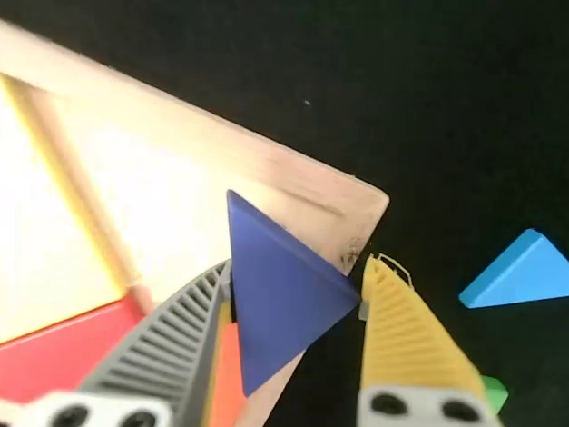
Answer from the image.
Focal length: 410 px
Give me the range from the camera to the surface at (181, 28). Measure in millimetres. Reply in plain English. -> The photo places the surface at (181, 28) at a depth of 127 mm.
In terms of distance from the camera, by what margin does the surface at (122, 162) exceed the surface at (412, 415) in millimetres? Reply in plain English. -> Along the viewing axis, the surface at (122, 162) lies beyond the surface at (412, 415) by 62 mm.
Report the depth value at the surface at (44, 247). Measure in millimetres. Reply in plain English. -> From the viewpoint of this photo, the surface at (44, 247) is 138 mm away.
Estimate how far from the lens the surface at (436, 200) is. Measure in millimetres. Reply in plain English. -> Relative to the camera, the surface at (436, 200) sits at a depth of 151 mm.
